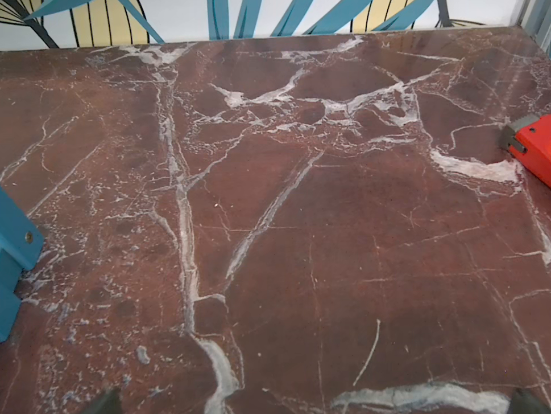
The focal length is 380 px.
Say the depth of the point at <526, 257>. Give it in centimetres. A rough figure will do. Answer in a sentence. Seen from the camera, the point at <526, 257> lies at a depth of 21 cm.
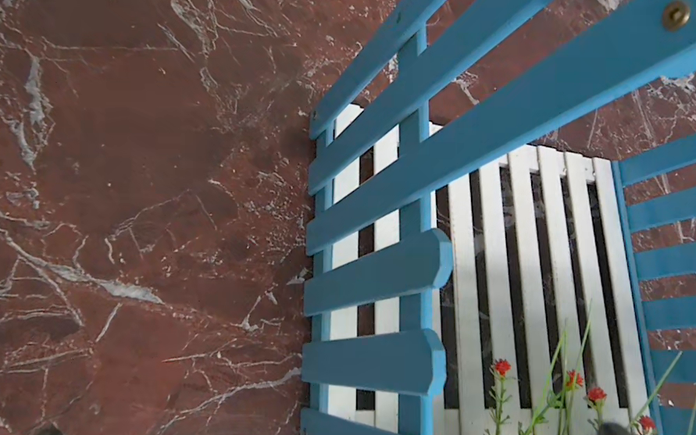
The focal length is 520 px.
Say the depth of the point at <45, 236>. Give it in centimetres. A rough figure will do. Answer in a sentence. Seen from the camera, the point at <45, 236> lies at a depth of 30 cm.
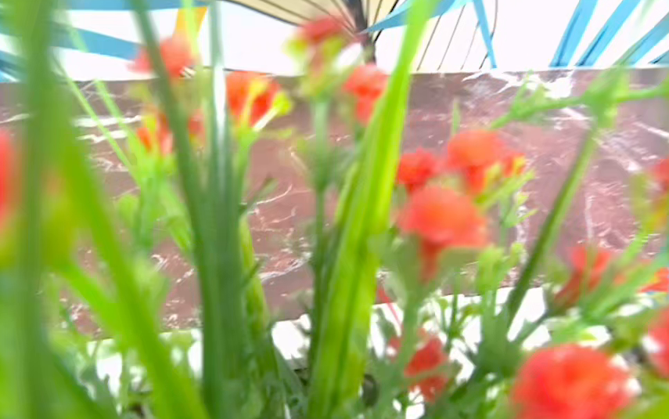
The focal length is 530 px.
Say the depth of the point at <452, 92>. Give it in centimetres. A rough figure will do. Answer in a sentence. Seen from the camera, the point at <452, 92> lies at a depth of 42 cm.
